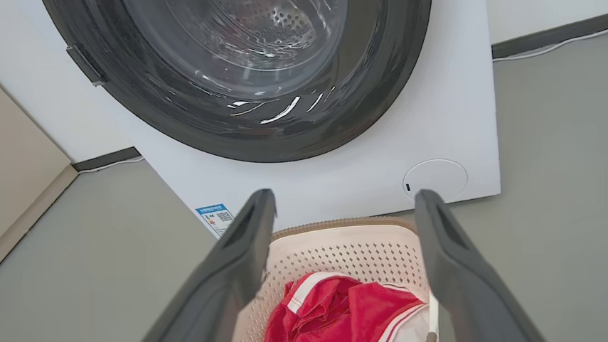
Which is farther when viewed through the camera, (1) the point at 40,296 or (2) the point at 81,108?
(2) the point at 81,108

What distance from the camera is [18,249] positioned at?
137.9 centimetres

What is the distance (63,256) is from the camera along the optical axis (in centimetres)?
118.0

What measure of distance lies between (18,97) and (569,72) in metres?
1.877

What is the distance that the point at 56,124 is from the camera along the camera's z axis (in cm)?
152.2

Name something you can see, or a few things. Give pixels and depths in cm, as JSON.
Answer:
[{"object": "basket", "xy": [347, 247], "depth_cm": 56.9}]

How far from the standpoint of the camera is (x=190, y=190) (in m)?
0.744

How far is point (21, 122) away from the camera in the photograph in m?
1.486

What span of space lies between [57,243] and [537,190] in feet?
4.729

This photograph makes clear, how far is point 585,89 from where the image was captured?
76.3 centimetres

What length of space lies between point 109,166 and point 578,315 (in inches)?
68.86

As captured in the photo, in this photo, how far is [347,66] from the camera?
502mm

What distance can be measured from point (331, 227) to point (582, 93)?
0.698m

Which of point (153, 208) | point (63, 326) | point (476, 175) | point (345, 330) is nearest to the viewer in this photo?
point (345, 330)

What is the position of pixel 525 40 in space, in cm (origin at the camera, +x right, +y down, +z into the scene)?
(66.8, -39.8, 99.8)

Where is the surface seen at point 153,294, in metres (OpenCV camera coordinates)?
(-0.347, 0.286, 0.851)

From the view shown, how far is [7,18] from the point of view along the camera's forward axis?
123.2 cm

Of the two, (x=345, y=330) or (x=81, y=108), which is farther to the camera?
(x=81, y=108)
